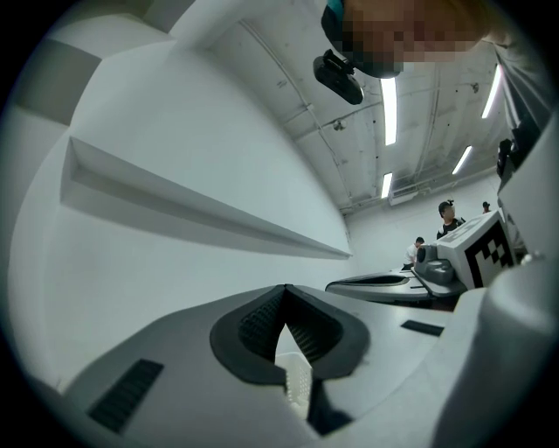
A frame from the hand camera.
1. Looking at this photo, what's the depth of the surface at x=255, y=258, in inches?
Approximately 30 in.
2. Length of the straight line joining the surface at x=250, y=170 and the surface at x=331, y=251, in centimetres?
Approximately 192 cm.
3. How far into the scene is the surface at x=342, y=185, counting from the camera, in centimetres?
Approximately 300 cm.
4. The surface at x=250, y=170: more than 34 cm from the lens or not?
Yes.
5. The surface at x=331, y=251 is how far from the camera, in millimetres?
Approximately 2138 mm.
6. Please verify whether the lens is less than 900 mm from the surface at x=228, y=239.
Yes.
